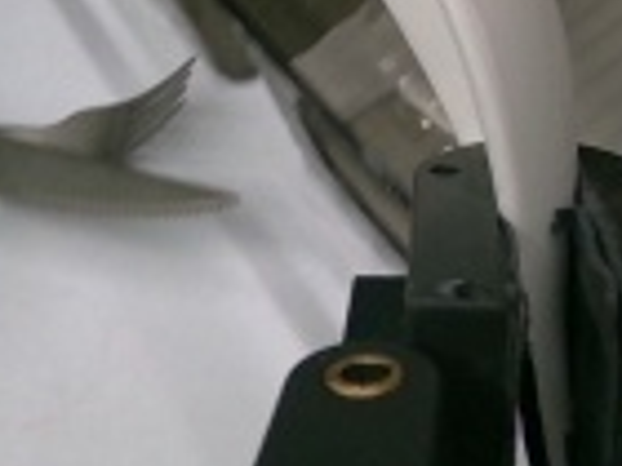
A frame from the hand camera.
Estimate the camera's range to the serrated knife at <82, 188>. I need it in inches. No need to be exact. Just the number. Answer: 11
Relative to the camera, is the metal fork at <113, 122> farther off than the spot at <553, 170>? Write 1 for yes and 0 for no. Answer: 1
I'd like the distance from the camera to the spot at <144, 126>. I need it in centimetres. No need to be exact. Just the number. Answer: 30
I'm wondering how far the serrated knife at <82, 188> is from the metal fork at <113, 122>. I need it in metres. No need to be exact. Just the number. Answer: 0.04
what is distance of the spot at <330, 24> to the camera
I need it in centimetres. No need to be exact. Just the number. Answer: 26
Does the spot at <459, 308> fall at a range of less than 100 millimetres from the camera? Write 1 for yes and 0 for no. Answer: 1
